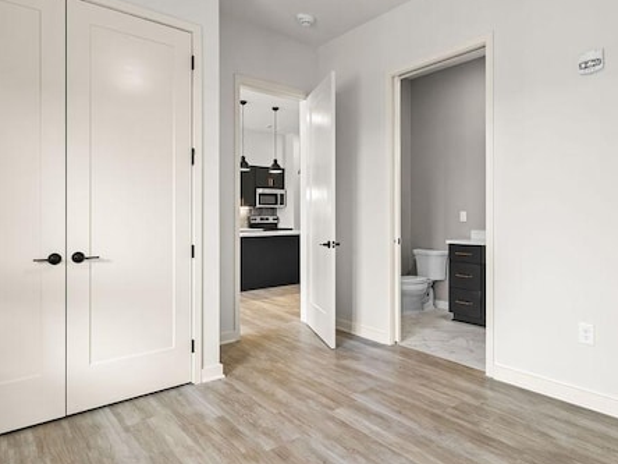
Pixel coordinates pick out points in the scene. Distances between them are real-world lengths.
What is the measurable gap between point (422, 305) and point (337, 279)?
4.62 ft

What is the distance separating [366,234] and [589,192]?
6.10ft

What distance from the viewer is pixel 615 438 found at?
85.2 inches

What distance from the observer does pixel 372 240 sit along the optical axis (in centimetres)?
387

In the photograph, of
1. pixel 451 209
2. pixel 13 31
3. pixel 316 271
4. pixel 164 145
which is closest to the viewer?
pixel 13 31

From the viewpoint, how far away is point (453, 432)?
2220 mm

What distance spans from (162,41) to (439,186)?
147 inches

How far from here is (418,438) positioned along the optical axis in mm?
2164

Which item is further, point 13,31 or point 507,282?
point 507,282

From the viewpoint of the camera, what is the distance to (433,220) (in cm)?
539

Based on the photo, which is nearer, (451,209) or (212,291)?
(212,291)

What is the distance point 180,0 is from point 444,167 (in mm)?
3631

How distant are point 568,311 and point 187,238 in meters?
2.46

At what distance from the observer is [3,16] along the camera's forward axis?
2.15 metres

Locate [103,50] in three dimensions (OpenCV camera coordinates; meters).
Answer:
(-1.22, -1.07, 2.47)

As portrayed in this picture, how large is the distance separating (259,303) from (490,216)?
3406mm

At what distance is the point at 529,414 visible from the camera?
2425 millimetres

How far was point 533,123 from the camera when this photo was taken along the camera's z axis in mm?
2699

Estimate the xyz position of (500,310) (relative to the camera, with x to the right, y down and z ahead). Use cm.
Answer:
(133, 54, 293)

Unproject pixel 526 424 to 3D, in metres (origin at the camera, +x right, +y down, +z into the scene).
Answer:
(1.19, 1.04, 2.31)

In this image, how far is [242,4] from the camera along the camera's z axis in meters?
3.54

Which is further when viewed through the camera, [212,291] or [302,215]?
[302,215]

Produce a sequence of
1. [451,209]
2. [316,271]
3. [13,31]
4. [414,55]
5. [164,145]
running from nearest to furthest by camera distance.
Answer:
[13,31]
[164,145]
[414,55]
[316,271]
[451,209]
